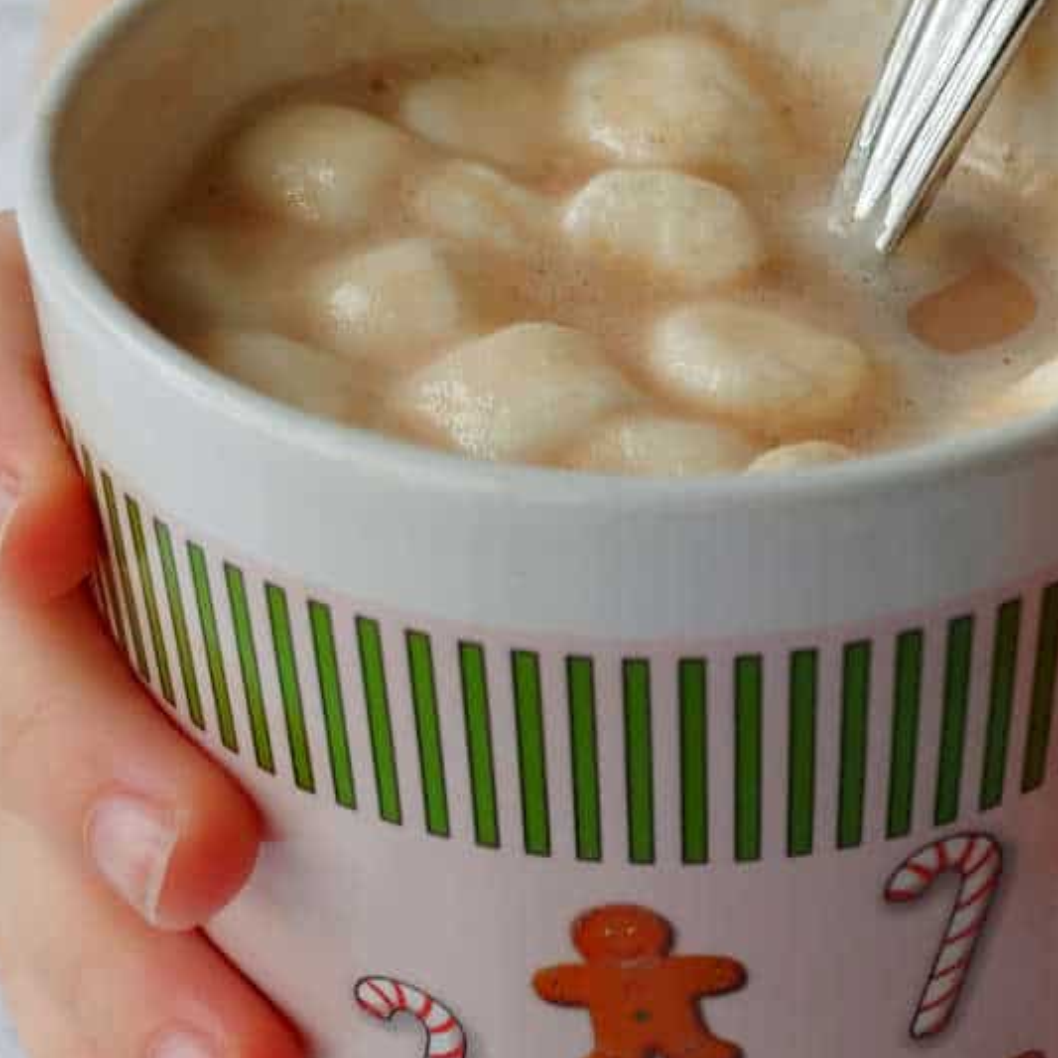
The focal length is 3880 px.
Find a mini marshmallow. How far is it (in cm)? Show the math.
Pixel: (515, 392)
Edge pixels: (394, 405), (626, 380)
Apparent size = sqrt((626 - 394)^2 + (405 - 380)^2) = 233 px
Physical size ≈ 1.6 cm
Distance = focal length * physical size / apparent size = 3880 * 1.6 / 233 = 26.6 cm
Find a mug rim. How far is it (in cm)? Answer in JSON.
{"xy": [590, 487], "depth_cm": 23.8}
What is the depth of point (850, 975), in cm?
26.3
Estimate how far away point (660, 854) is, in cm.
25.3
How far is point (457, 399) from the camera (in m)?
0.272
